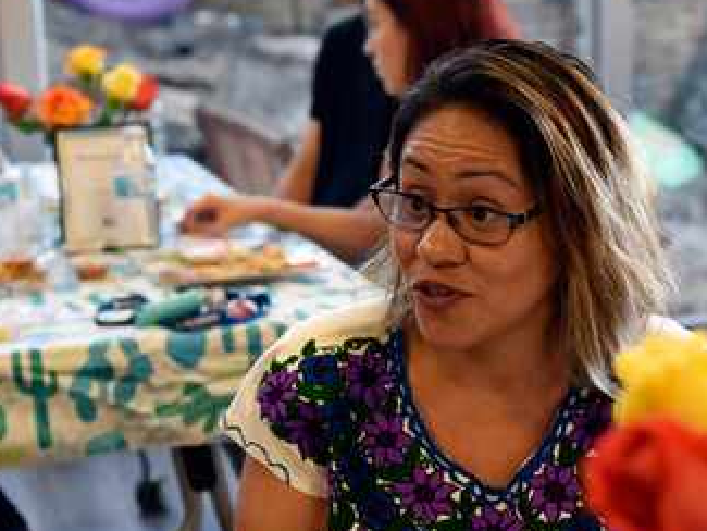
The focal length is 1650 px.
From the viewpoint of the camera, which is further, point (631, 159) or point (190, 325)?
point (190, 325)

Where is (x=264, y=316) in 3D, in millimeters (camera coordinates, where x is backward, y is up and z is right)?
(-2385, -74, -127)

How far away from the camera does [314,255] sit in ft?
9.26

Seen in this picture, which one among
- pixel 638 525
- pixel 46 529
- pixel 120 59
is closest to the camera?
pixel 638 525

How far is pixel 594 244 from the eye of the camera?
5.02 feet

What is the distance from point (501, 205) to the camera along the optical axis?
1.52 m

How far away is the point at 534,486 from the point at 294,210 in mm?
1653

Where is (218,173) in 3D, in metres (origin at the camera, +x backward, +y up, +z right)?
(-4.53, 0.25, -0.36)

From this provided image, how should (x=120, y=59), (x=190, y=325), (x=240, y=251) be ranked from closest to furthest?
(x=190, y=325) < (x=240, y=251) < (x=120, y=59)

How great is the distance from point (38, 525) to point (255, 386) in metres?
2.37

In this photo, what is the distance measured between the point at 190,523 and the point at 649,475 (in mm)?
1898

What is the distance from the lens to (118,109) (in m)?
3.23

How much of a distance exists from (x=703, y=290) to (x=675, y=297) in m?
3.52

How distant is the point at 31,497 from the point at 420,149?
2.69m

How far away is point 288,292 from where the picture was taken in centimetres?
256

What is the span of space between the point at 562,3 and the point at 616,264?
135 inches

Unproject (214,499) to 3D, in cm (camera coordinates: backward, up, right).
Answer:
(-271, -38, -23)

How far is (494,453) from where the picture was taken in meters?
1.55

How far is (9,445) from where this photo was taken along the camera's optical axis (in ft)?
7.41

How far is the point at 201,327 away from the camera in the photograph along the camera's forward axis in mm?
2332

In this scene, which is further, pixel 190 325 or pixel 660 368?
pixel 190 325

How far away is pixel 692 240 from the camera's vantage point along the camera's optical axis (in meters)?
5.14

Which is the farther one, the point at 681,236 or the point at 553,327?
the point at 681,236
